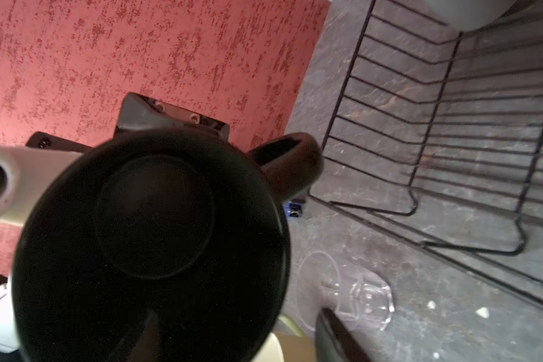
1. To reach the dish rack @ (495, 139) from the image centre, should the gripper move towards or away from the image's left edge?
Away from
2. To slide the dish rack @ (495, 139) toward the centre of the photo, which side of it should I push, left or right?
Right
